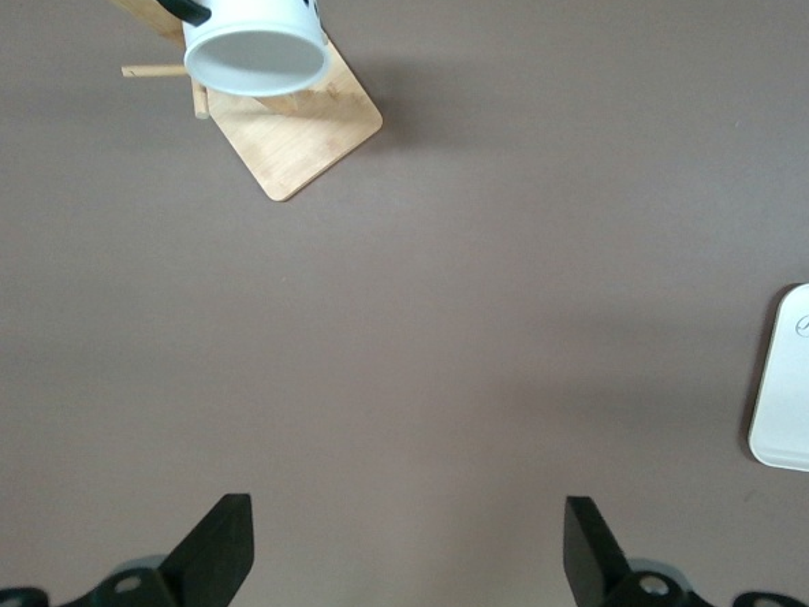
**How far do the fingertips need to slide left or right to match up with the cup at pixel (253,41) in inches?**
4.1in left

**In gripper-forward terms, how far away is the cup at pixel (253,41) from the tips in inches?**
6.9in

**Figure out if the end effector must move up or down in its own image frame to point at the cup at pixel (253,41).**
up

